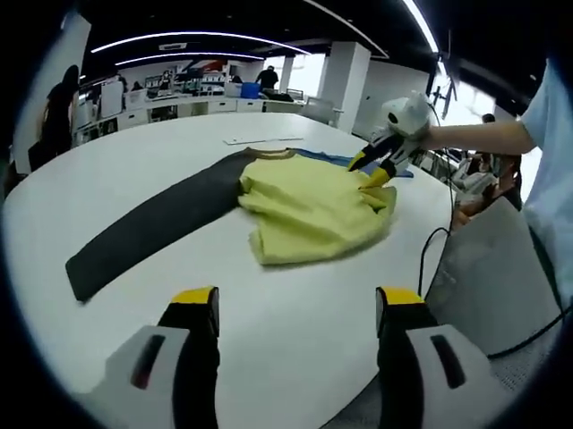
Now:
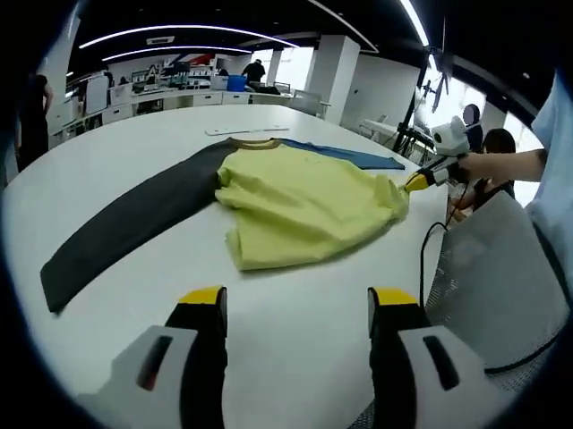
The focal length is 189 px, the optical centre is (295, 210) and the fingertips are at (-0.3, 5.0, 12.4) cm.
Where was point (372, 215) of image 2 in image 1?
[377, 220]
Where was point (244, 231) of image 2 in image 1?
[265, 232]
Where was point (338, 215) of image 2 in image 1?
[346, 219]
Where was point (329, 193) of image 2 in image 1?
[339, 200]
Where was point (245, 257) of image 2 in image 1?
[267, 253]
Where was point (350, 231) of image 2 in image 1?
[356, 233]
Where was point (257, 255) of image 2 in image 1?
[277, 252]
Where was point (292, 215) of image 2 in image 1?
[305, 219]
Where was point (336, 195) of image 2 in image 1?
[345, 201]
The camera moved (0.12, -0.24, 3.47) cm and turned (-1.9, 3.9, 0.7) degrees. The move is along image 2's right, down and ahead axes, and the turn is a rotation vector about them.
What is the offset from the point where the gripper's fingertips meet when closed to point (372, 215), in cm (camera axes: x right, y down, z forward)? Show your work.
Same point in image 1: (377, 220)
Lens distortion: too large to triangulate
Depth by eye ≈ 25.5 cm
Right of the camera ≈ 11.1 cm
Down from the camera ≈ 0.8 cm
Offset = (right, down, depth) - fingertips = (11.1, 0.8, 25.5) - (-0.3, 5.0, 12.4) = (11.4, -4.2, 13.1) cm
Is that point where the fingertips would close? no
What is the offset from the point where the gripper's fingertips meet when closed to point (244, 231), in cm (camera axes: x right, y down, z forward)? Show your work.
Same point in image 1: (265, 232)
Lens distortion: small
Corrected for the turn = (265, 232) rotated by (1.9, -3.9, -0.7) degrees = (252, 226)
Disparity in x = 252 - 244 = 8 px, too small to triangulate
Depth by eye ≈ 19.9 cm
Right of the camera ≈ -5.4 cm
Down from the camera ≈ 2.4 cm
Offset = (right, down, depth) - fingertips = (-5.4, 2.4, 19.9) - (-0.3, 5.0, 12.4) = (-5.1, -2.6, 7.5) cm
Is that point where the fingertips would close? no
